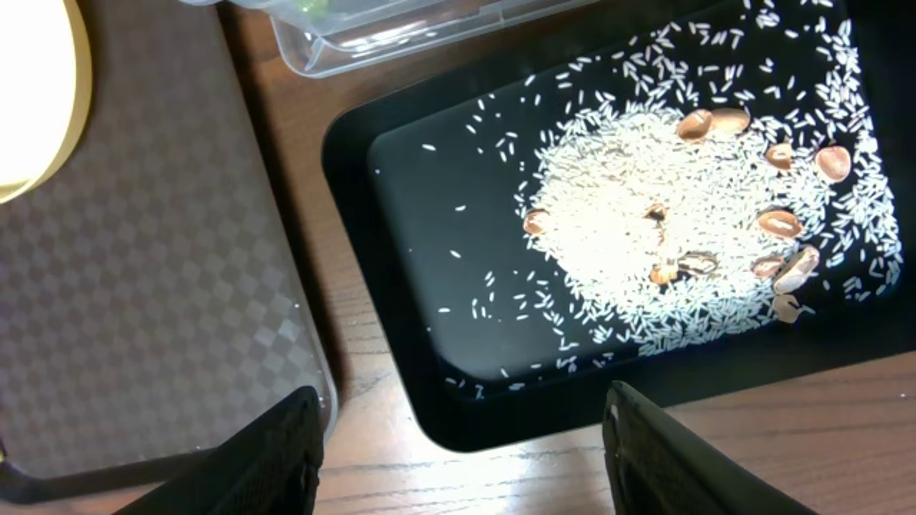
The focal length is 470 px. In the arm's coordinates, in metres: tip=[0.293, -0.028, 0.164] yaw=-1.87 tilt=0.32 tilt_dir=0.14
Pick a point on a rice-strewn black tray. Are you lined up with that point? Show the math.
Rice-strewn black tray: at (427, 206)
Spot straight below the gripper: (498, 275)
Gap right in the picture: about -0.040 m
Gap up in the picture: about 0.039 m
Picture right, in the arm's axes = (cos(yaw), sin(yaw)) = (cos(-1.87), sin(-1.87)) = (-0.295, -0.956)
Picture up, in the arm's axes = (-sin(yaw), cos(yaw)) = (0.956, -0.295)
Move = gap right * picture right + gap up * picture up = -0.040 * (-0.295, -0.956) + 0.039 * (0.956, -0.295) = (0.049, 0.027) m
Target = tip + move = (0.293, -0.028) + (0.049, 0.027) = (0.342, -0.001) m
Distance to move = sqrt(0.049^2 + 0.027^2) = 0.056 m
Lined up (within 0.02 m)? 0.056 >= 0.02, so no
